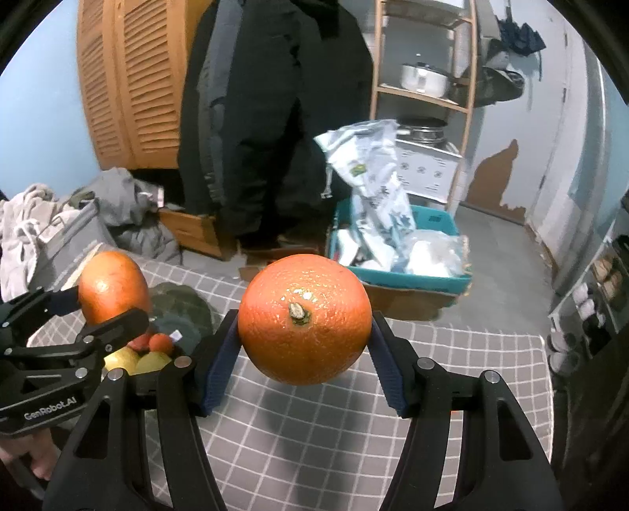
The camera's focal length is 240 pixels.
- the surface at (x=429, y=199) camera range (mm): 674
- closest to lens, the surface at (x=377, y=392) or the surface at (x=500, y=295): surface at (x=377, y=392)
- depth of the surface at (x=381, y=108) (mm): 798
